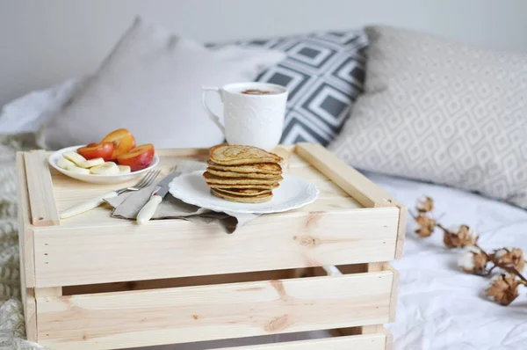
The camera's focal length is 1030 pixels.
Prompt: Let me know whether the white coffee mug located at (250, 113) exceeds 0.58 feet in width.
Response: No.

